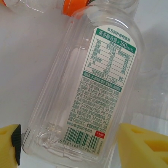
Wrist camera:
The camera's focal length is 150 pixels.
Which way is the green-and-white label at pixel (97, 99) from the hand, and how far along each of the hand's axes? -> right: 1.6 cm; up: 2.2 cm; forward: 0.4 cm
